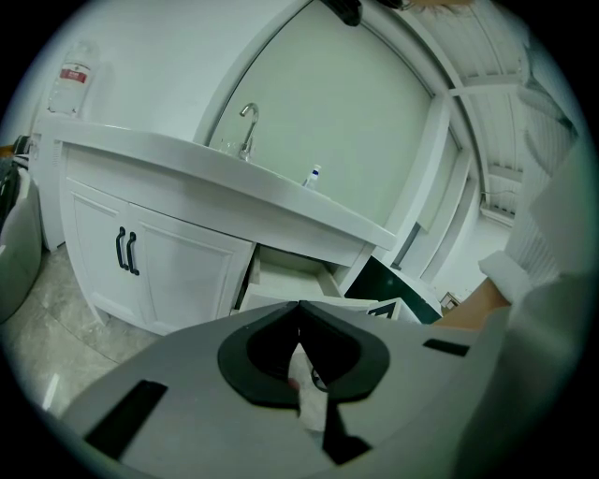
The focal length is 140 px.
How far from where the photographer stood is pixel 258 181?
214 millimetres

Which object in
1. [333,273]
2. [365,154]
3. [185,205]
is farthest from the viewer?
[365,154]

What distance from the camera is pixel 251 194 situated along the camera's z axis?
0.219 m

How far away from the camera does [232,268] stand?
0.987ft

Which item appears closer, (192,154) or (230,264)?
(192,154)

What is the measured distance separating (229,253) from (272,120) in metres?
0.810

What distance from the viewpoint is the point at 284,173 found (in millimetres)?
818

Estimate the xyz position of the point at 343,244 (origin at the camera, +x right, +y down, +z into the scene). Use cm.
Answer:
(11.6, 1.9, 35.6)

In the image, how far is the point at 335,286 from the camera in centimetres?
40.1

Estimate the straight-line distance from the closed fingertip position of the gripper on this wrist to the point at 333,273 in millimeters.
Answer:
365

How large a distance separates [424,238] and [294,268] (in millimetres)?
2162

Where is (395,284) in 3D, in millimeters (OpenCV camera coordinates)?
(359, 177, 449)

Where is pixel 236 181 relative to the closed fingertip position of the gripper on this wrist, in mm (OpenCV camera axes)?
(-106, -142, 94)

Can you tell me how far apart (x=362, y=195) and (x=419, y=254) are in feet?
4.877

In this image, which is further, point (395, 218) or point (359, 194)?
point (395, 218)

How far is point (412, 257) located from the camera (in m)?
1.739

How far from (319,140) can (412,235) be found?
6.227 feet

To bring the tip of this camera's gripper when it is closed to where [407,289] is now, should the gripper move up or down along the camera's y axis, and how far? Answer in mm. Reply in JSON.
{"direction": "down", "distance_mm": 133}

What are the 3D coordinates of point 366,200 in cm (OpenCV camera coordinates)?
(55.5, -29.9, 107.0)

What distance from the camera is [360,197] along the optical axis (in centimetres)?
104.4

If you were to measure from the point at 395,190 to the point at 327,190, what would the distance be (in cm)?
72.5

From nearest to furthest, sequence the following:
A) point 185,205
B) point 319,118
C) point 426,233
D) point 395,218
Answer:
point 185,205 < point 319,118 < point 395,218 < point 426,233

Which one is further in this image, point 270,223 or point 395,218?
point 395,218

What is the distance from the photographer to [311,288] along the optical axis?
16.87 inches

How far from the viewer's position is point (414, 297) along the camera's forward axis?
385mm

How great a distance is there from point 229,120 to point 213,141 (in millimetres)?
151

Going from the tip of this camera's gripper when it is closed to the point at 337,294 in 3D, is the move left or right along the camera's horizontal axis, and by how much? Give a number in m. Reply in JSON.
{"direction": "right", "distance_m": 0.104}
